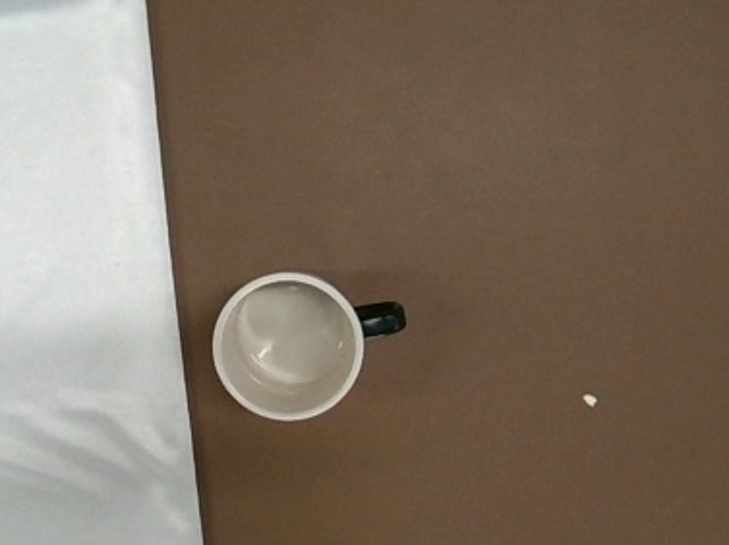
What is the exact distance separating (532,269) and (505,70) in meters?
0.145

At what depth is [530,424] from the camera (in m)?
0.568

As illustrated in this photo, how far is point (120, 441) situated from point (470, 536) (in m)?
0.279

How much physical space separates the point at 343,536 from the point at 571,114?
14.10 inches

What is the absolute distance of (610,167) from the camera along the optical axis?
1.829 ft

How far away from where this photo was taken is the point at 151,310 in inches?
21.55

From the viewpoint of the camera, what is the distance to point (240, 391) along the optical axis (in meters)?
0.486

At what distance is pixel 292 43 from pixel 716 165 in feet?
1.048

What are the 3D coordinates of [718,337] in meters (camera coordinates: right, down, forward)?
(0.264, 0.049, 0.570)

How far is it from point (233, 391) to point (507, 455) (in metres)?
0.224

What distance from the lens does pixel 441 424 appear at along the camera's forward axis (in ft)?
1.855

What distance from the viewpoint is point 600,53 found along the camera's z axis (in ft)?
1.810

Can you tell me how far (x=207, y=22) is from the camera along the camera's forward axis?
537 mm

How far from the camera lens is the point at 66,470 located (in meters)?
0.552

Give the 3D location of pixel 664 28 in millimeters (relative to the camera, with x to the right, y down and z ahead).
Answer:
(213, -173, 552)

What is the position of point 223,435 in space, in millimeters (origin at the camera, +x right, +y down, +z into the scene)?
(-108, 125, 559)

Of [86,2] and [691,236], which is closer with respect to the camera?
[86,2]

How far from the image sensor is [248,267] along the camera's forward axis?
0.551 m

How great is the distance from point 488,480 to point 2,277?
39.6 centimetres
